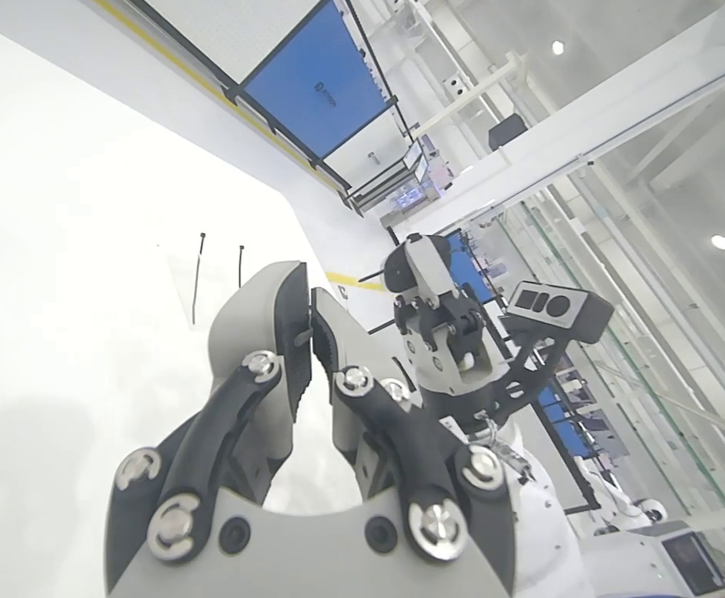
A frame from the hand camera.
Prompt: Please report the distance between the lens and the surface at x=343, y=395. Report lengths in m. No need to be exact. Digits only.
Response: 0.1

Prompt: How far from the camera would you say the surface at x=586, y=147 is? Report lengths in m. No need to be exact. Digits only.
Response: 2.5

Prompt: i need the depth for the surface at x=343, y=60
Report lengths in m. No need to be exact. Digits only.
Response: 2.2

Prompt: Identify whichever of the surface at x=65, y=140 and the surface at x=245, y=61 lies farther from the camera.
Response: surface at x=245, y=61

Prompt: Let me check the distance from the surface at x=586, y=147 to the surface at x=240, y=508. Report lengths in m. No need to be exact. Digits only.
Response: 3.1

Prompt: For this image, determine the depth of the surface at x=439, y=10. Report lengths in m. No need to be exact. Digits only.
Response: 3.9

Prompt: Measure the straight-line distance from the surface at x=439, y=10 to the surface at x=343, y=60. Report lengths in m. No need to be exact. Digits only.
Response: 2.7

